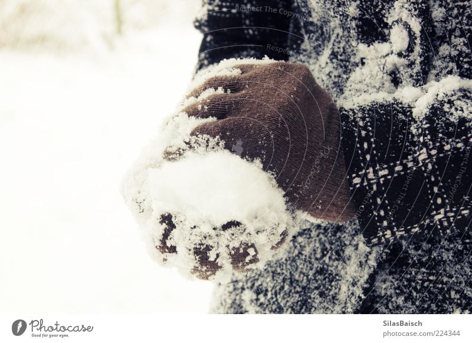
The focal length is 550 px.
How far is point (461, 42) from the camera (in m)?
0.396
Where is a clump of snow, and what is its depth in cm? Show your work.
Position in the image: (207, 194)
Edge pixels: (171, 116), (241, 270)
Apparent size = sqrt((241 - 171)^2 + (270 - 116)^2) = 169 px
Physical size ≈ 11.0 cm
Depth = focal length * physical size / apparent size = 550 * 11.0 / 169 = 35.8 cm
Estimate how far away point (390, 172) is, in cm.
37.0
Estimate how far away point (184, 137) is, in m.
0.364
